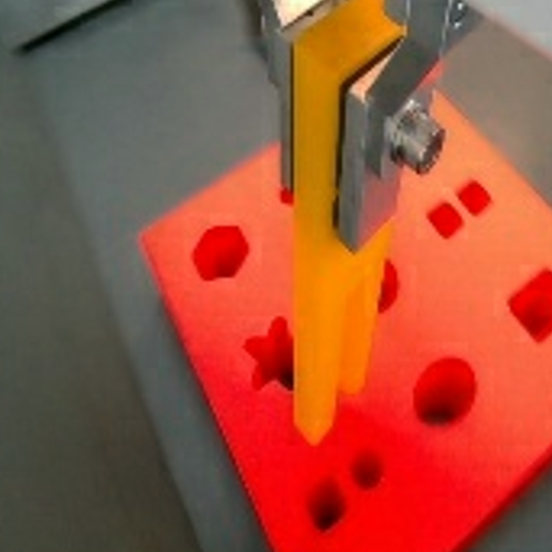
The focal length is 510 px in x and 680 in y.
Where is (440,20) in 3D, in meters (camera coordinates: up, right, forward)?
(0.037, 0.032, 0.096)

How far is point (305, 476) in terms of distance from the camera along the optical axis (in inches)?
10.06

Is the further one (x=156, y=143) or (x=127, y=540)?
(x=156, y=143)

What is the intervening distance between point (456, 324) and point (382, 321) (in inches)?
1.66

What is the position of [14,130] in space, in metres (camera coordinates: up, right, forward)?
(0.092, -0.221, 0.441)

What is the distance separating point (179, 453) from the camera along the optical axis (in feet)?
1.060

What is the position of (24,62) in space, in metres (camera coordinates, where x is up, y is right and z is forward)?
(0.166, -0.261, 0.541)

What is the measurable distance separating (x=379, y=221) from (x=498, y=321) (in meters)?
0.177

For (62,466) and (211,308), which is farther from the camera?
(211,308)

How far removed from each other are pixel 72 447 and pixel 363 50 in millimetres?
234

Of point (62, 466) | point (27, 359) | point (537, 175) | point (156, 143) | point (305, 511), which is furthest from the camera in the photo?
point (156, 143)

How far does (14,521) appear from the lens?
23.4cm

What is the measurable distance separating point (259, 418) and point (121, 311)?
156 mm

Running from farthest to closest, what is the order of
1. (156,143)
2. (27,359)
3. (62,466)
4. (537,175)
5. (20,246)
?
(156,143) → (537,175) → (20,246) → (27,359) → (62,466)

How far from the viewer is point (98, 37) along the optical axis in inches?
21.71

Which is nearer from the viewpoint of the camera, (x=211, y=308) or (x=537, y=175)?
(x=211, y=308)

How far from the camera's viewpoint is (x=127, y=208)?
1.409 ft

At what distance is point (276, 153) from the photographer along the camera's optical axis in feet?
1.199

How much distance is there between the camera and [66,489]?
0.261 m

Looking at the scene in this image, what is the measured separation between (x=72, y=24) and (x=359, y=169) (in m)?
0.540

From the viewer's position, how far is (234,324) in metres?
0.303

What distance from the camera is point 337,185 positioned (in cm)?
14.1

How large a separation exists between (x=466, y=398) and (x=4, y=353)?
26.1cm
